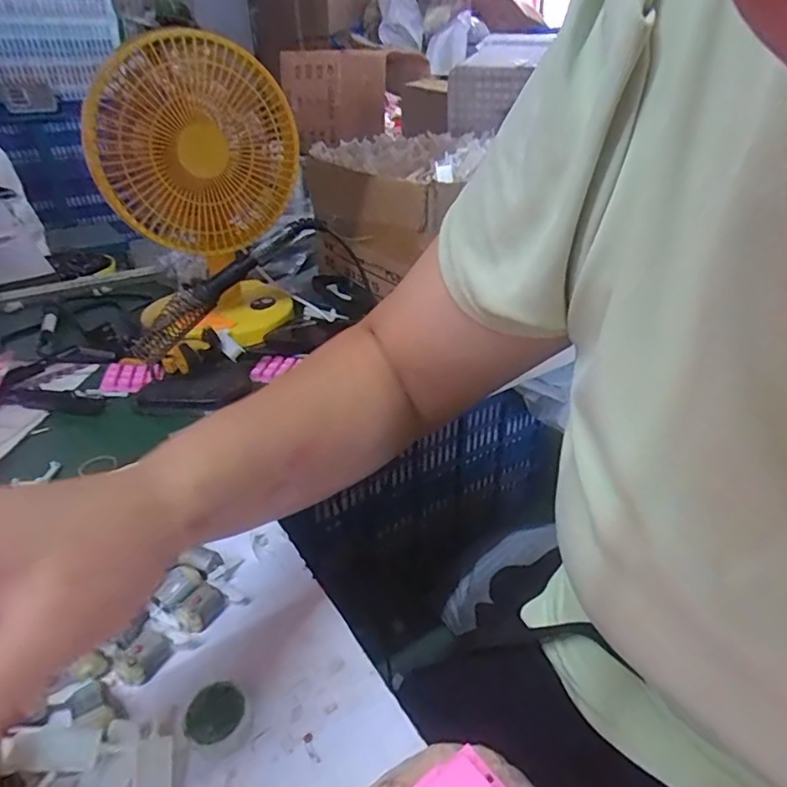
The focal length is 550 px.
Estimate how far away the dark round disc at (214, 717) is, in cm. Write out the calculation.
Endpoints: (214, 682), (214, 744)
Real span ~ 3.2 cm
Span in pixels = 744 - 682 = 62 px
Distance from the camera = focal length * real span / span in pixels = 550 * 3.2 / 62 = 28.4 cm
